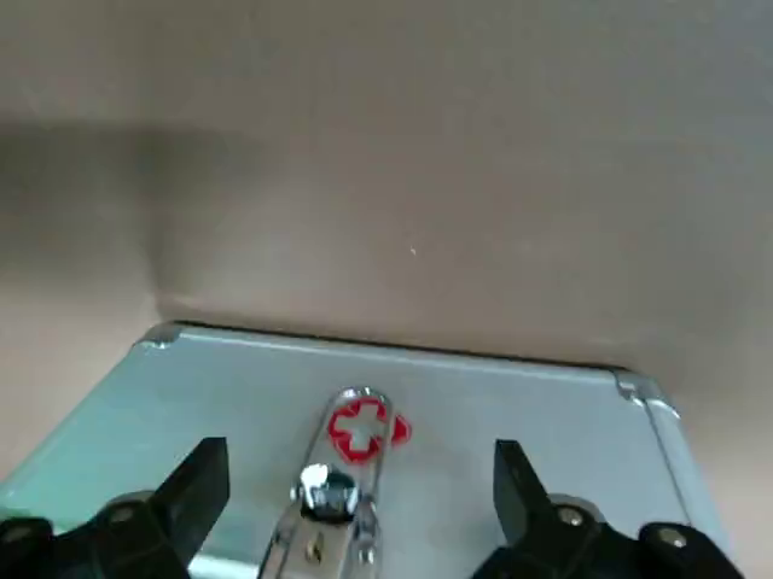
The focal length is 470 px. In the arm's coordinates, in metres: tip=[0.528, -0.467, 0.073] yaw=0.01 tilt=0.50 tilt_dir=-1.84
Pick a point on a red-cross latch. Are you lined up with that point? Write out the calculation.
Red-cross latch: at (367, 430)
Where the gripper would land: (363, 447)
Offset right in the image ≈ -0.002 m
Offset up in the image ≈ -0.011 m (measured in the arm's xy plane; from this camera angle, the point appears above the landing spot)
Image right, in the arm's axes = (cos(yaw), sin(yaw)) = (cos(0.01), sin(0.01)) = (1.000, 0.010)
Image up, in the arm's axes = (-sin(yaw), cos(yaw)) = (-0.010, 1.000)
Move = offset right · image right + offset up · image up = -0.002 · (1.000, 0.010) + (-0.011) · (-0.010, 1.000) = (-0.002, -0.011) m
New position = tip + move = (0.528, -0.467) + (-0.002, -0.011) = (0.526, -0.478) m
Length of the move = √((-0.002)² + (-0.011)²) = 0.011 m
Lined up (within 0.02 m)? 0.011 < 0.02, so yes
